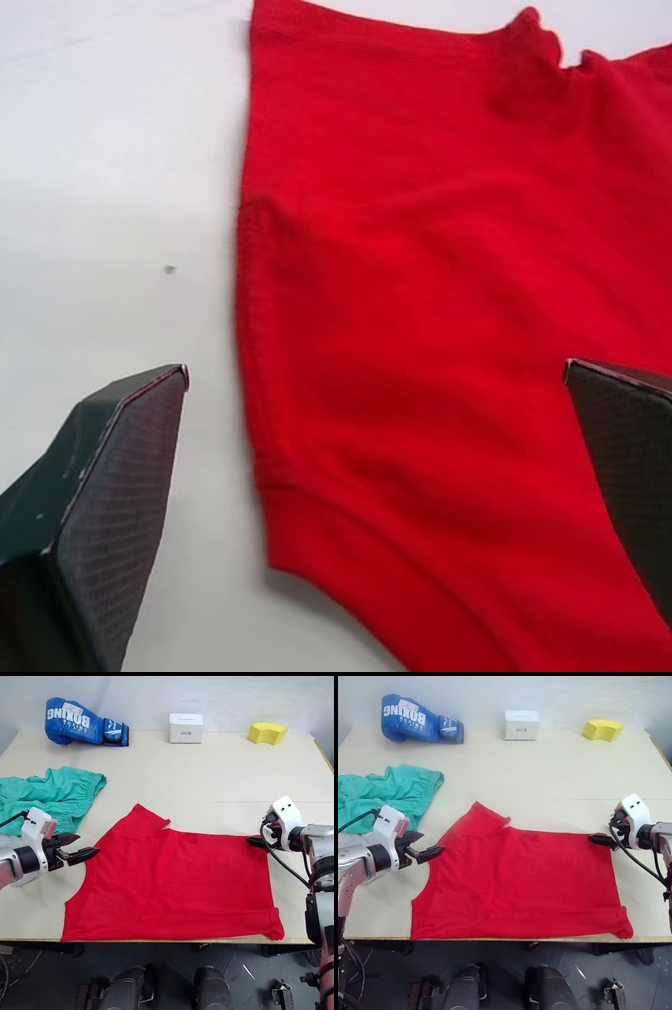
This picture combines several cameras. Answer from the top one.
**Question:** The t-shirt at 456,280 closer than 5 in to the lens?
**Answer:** No

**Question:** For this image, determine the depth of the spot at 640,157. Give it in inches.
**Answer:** Around 8.6 in

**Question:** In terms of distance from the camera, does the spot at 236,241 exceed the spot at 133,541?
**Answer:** Yes

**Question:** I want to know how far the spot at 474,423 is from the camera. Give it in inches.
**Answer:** Around 5.9 in

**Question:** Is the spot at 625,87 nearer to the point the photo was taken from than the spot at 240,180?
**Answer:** No

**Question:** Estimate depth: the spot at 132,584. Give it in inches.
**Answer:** Around 2.8 in

